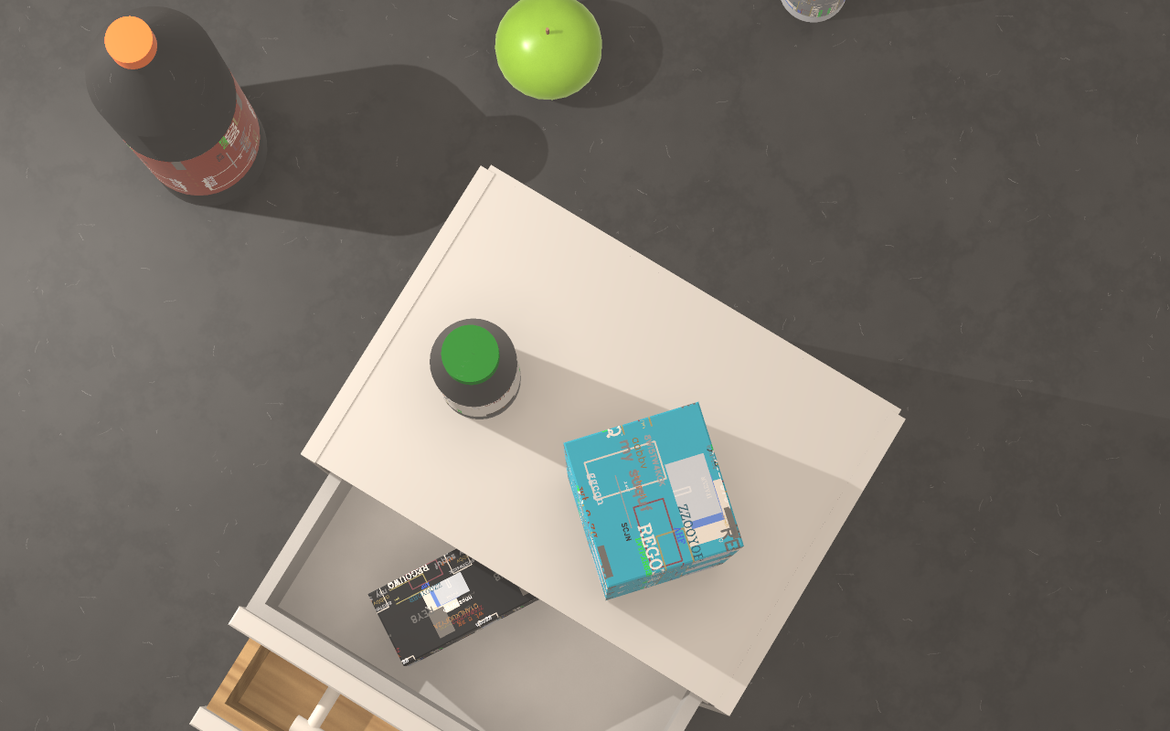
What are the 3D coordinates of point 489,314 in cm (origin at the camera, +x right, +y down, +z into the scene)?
(-5.4, -2.9, 133.6)

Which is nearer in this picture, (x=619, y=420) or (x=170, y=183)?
(x=619, y=420)

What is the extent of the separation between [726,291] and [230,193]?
376 millimetres

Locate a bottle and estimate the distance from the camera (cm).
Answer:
[475, 368], 122.4 cm

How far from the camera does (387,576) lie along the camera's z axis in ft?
4.58

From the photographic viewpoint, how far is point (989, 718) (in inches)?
67.93

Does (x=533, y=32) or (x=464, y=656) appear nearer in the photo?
(x=464, y=656)

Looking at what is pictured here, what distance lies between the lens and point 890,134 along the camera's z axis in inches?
70.15

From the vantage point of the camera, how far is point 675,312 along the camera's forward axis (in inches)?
52.58

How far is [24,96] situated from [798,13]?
1.932ft

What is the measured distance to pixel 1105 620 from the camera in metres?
1.73

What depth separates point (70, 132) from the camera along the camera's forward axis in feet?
5.85

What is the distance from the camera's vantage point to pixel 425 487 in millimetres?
1323

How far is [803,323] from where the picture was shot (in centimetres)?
176.3

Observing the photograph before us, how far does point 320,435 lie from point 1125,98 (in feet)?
2.50

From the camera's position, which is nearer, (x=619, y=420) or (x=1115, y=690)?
(x=619, y=420)

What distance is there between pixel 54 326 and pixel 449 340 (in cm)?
63.0

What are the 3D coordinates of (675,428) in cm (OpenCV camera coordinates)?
(4.3, 3.0, 112.4)
